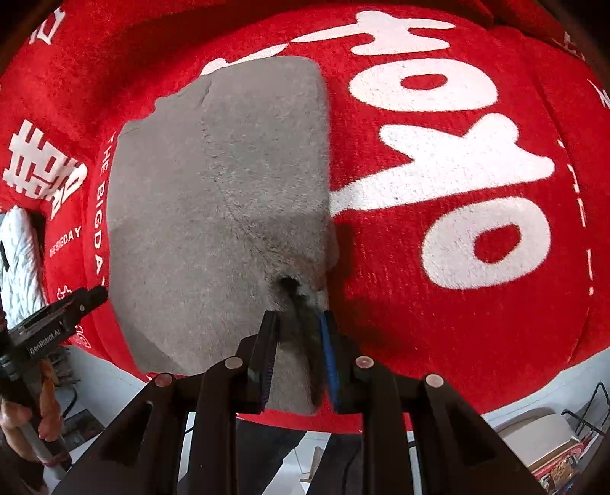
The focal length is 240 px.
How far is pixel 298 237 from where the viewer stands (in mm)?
134

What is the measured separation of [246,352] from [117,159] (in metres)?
0.26

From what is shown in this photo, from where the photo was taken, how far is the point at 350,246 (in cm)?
16.2

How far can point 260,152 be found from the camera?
13.8cm

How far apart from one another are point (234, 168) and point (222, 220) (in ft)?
0.12

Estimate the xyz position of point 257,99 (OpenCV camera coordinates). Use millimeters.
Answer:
(-29, -112, 137)

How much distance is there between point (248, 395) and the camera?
0.226ft

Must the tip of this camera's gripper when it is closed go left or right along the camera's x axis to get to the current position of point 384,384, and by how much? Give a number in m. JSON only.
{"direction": "right", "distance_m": 0.027}

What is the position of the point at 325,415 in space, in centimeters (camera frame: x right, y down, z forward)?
(2.6, 15.4, 19.6)

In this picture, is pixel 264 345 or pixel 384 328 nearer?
pixel 264 345

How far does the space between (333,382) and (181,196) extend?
15.4 cm

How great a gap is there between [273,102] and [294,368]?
0.17 metres

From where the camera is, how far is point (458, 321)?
0.14 meters

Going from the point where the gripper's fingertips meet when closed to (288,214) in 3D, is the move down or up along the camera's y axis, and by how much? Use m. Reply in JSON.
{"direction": "up", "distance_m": 0.062}

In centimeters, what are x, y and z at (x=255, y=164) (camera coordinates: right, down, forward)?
(-2.7, -6.0, 13.9)

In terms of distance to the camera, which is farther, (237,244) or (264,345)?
(237,244)

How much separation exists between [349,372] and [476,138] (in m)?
0.18

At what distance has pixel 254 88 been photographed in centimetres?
13.8

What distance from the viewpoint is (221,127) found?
0.14 meters

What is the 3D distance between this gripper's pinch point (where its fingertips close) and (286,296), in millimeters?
20

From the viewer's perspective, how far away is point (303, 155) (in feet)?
0.43

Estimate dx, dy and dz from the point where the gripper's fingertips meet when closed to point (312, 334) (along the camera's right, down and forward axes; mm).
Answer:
(7, 11, 13)

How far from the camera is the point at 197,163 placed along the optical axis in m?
0.15

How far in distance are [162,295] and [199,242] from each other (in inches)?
2.33

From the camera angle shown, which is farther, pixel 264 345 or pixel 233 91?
pixel 233 91
